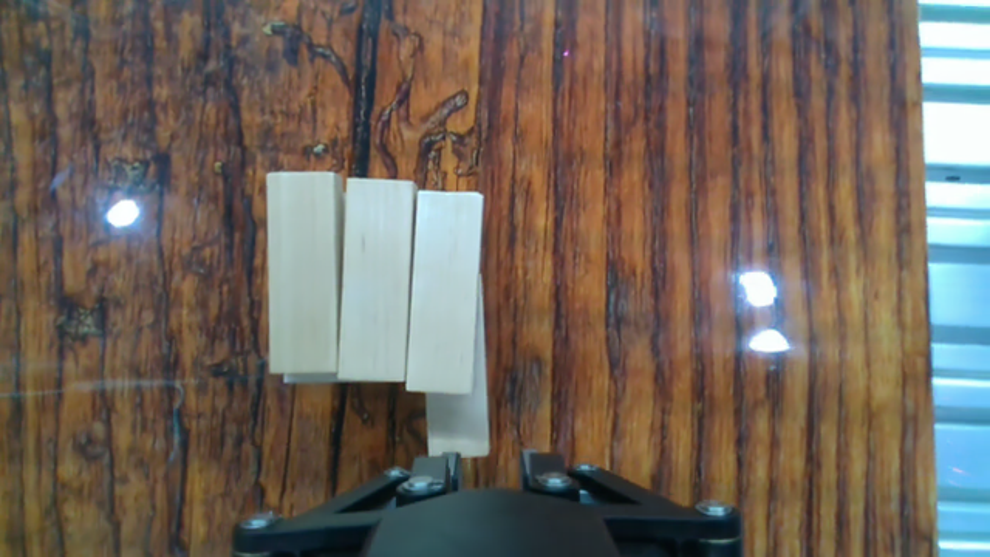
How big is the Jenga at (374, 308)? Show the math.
Physical size ≈ 7.4 cm
Opposite edges: (371, 381), (381, 180)
Apparent size = √((381 − 371)² + (381 − 180)²) = 201 px
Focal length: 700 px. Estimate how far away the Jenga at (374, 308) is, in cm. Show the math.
Depth = focal length × physical size / apparent size = 700 × 7.4 / 201 = 25.8 cm
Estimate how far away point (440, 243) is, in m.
0.259
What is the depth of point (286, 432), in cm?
34.6
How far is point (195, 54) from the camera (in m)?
0.349
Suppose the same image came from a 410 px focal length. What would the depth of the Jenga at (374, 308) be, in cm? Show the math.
Depth = focal length × physical size / apparent size = 410 × 7.4 / 201 = 15.1 cm
